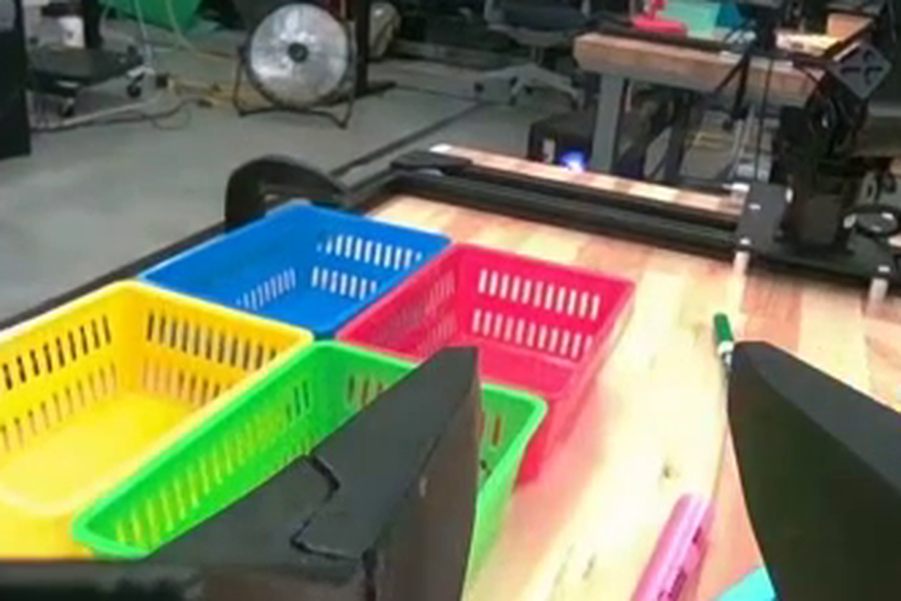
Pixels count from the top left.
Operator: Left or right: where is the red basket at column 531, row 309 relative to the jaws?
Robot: left
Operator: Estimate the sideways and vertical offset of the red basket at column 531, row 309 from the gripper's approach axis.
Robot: left by 0.5 inches; down by 6.5 inches
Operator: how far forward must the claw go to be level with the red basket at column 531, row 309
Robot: roughly 15.1 inches
